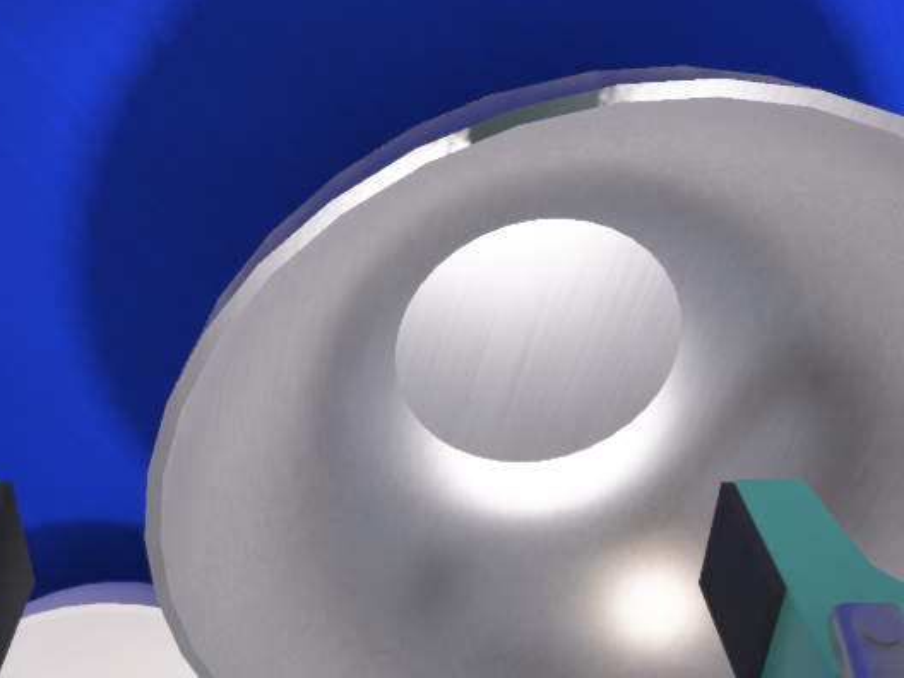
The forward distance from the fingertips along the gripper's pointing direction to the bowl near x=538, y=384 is thirteen centimetres.
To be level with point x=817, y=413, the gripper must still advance twelve centimetres.
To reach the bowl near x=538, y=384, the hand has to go right.
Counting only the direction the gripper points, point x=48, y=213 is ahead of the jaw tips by thirteen centimetres.
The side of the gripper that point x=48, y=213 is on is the left.
